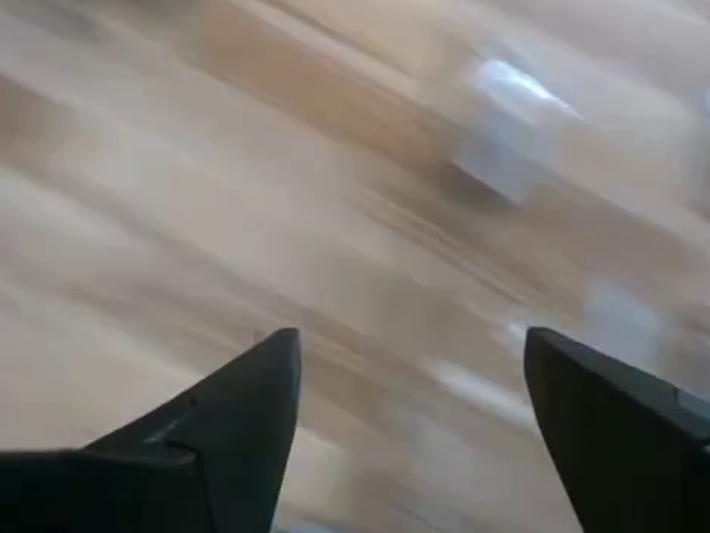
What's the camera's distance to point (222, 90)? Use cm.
24.7 centimeters.
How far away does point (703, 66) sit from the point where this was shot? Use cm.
23.4 centimeters.
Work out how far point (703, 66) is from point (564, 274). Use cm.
12.3 centimeters.
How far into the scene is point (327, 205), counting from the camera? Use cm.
24.4 centimeters.
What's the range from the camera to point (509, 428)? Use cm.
23.7 centimeters.
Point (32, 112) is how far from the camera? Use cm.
25.2 centimeters.
